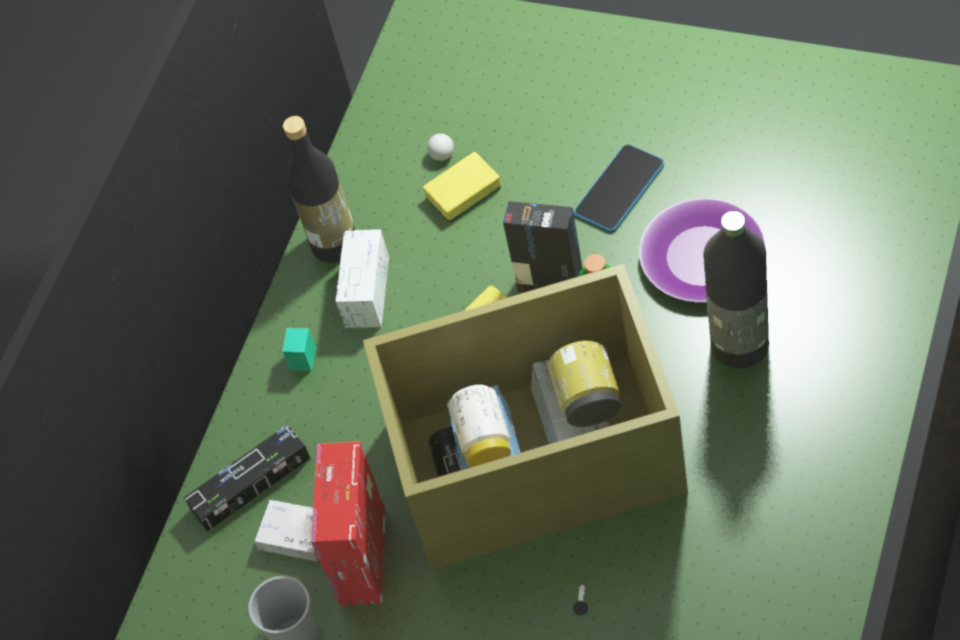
**Question:** the depth at the jar at pixel (479, 425)?
**Answer:** The jar at pixel (479, 425) sits 2.73 meters from the camera.

**Question:** please estimate depth for the box at pixel (541, 244)
**Answer:** The camera sees the box at pixel (541, 244) at a depth of 2.95 meters.

**Question:** please estimate depth for the point at (269, 272)
**Answer:** The camera is separated from the point at (269, 272) by 3.58 meters.

